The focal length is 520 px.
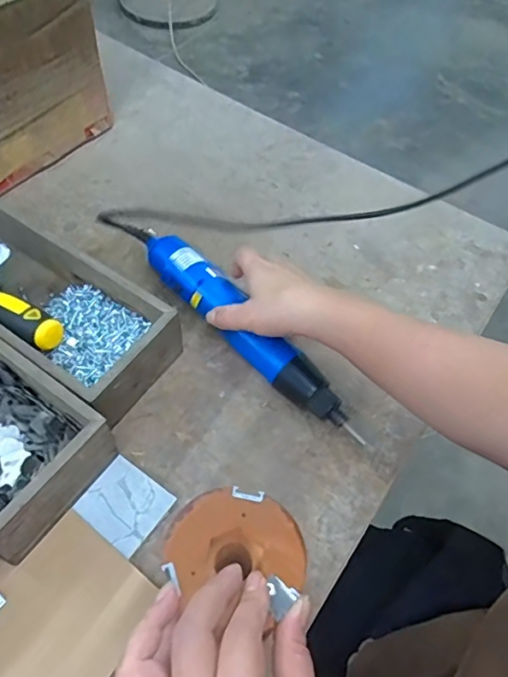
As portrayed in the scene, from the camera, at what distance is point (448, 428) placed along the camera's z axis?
354mm

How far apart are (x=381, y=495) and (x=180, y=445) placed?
16.5 centimetres

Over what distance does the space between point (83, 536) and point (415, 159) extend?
167.4 cm

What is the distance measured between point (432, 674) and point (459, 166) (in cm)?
168.6

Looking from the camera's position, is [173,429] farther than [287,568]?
Yes

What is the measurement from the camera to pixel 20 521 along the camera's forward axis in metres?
0.32

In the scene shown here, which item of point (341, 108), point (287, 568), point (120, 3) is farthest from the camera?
point (120, 3)

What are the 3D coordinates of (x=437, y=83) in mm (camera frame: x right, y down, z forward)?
(661, -920, 1873)

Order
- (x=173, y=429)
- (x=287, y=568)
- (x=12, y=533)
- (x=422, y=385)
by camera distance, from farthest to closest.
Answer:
(x=173, y=429) → (x=422, y=385) → (x=12, y=533) → (x=287, y=568)

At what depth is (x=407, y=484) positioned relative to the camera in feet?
3.22

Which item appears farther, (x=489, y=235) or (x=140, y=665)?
(x=489, y=235)

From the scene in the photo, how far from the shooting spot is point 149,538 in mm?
376

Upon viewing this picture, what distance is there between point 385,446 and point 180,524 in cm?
20.5

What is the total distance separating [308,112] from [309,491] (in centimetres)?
160.3

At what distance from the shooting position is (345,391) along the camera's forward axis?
0.46 meters

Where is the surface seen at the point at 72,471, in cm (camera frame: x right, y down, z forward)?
(-12.0, 8.8, 34.3)

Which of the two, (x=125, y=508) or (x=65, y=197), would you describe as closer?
(x=125, y=508)

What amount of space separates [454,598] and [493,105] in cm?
192.2

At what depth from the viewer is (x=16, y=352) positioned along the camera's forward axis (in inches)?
14.84

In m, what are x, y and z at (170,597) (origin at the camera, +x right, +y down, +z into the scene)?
(-0.043, 0.133, 0.267)

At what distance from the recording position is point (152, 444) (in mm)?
419

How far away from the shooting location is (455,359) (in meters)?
0.34

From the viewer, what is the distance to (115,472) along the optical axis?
39.3cm
